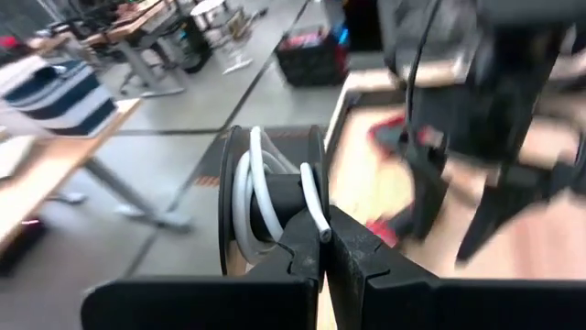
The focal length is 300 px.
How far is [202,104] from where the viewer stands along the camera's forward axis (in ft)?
10.139

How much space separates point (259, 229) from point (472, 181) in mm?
619

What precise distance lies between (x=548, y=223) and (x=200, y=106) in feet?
9.946

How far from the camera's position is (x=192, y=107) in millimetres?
3125

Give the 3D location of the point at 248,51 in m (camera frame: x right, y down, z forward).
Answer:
(-0.561, -1.401, 3.589)

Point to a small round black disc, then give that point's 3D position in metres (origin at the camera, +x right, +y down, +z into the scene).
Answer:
(287, 193), at (-0.003, 0.010, 0.115)

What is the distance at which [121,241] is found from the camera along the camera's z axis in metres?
2.088

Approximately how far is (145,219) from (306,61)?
1.706 meters

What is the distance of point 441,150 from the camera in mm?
258

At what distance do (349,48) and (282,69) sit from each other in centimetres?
60.9

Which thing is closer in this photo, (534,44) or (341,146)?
(534,44)

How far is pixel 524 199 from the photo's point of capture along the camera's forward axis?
0.211 metres

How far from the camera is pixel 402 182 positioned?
2.178 ft

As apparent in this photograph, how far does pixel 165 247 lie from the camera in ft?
6.273

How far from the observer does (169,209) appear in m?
2.146

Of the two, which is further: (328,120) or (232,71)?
(232,71)

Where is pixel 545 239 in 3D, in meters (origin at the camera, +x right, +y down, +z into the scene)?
(0.421, 0.121, 0.493)

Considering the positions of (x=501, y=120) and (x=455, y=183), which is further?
(x=455, y=183)
